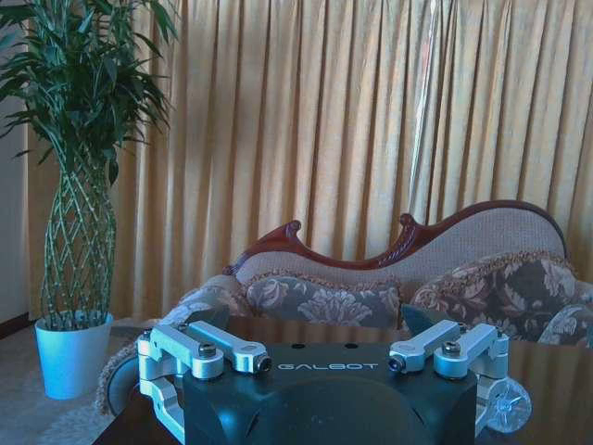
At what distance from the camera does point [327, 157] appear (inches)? around 91.9in
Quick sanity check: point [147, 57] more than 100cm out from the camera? yep
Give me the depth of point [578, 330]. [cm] around 124.9cm
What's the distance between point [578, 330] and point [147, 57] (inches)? around 102.4in
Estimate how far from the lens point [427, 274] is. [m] around 1.759m
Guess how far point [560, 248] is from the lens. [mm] around 1767mm
